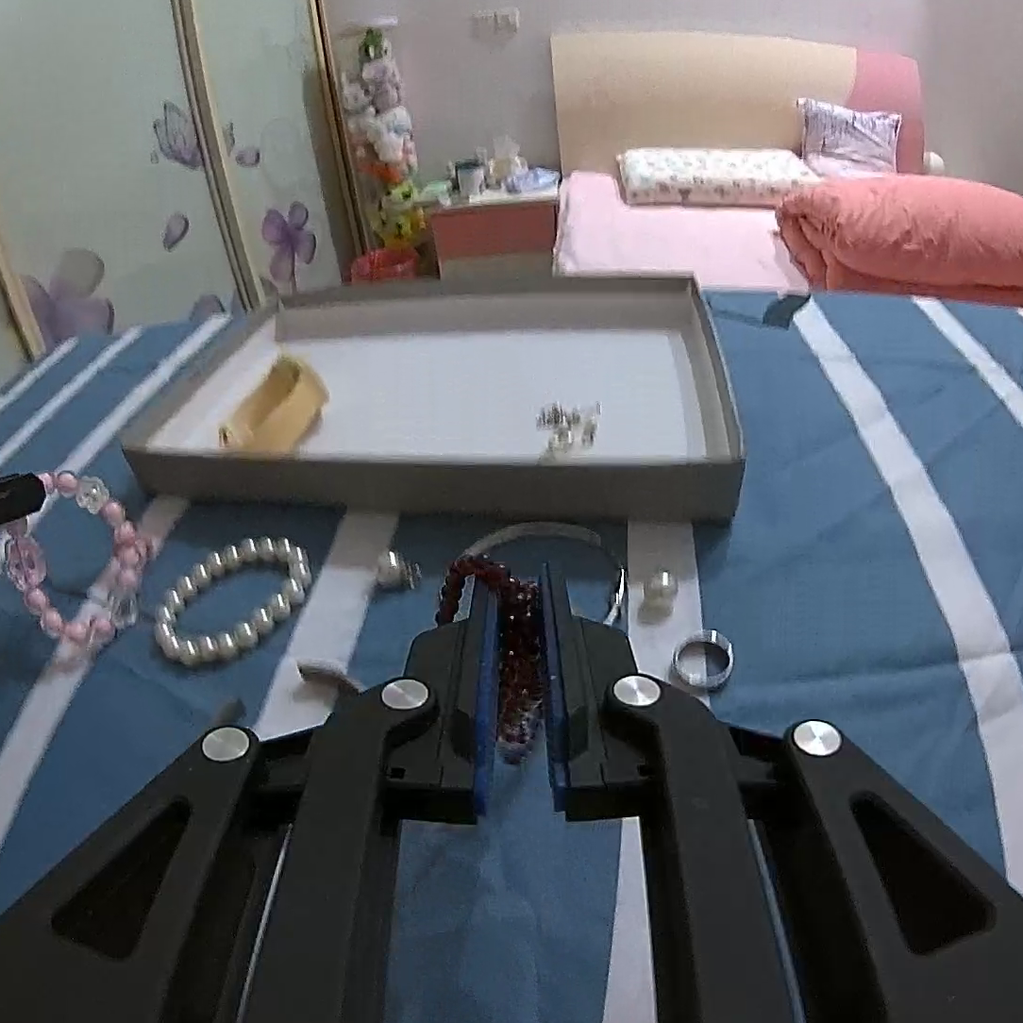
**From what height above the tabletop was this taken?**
It's 18.2 cm up.

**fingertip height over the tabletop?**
The drop is 7.6 cm.

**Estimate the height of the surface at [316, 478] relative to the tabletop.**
Its height is 2.1 cm.

